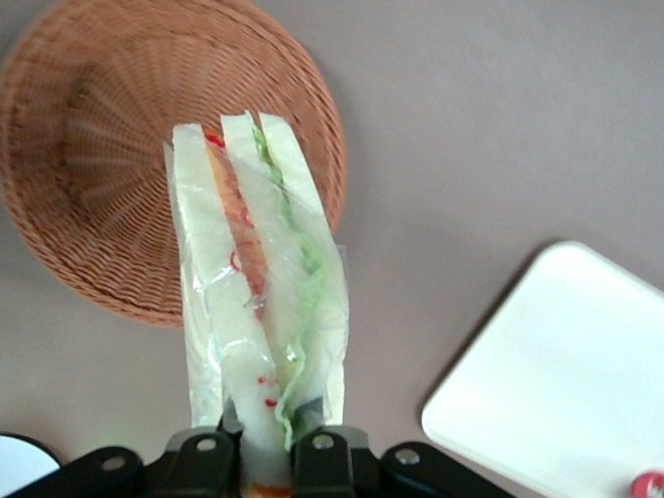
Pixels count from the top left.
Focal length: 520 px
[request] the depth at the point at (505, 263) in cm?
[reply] 51.8 cm.
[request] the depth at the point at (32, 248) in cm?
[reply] 45.5 cm.
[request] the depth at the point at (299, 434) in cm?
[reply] 12.6 cm.
